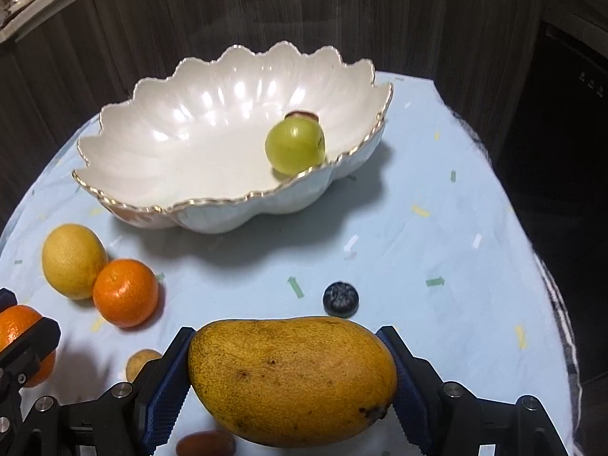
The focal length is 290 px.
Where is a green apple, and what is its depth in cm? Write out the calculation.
Position in the image: (296, 139)
Endpoints: (266, 155), (323, 131)
Span in the image = √((323 − 266)² + (155 − 131)²) = 62 px
True span ≈ 4.7 cm
Depth = focal length × true span ÷ span in the image = 290 × 4.7 ÷ 62 = 22.0 cm
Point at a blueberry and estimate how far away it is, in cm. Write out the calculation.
Position in the image: (341, 297)
Endpoints: (323, 295), (358, 304)
Span in the image = √((358 − 323)² + (304 − 295)²) = 36 px
True span ≈ 2.1 cm
Depth = focal length × true span ÷ span in the image = 290 × 2.1 ÷ 36 = 16.9 cm
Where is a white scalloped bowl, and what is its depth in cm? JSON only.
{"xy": [175, 155], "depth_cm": 27.6}
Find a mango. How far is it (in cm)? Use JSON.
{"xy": [299, 380], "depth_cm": 8.2}
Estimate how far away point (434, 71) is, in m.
0.502
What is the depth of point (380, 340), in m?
0.096
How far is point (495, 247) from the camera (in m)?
0.177
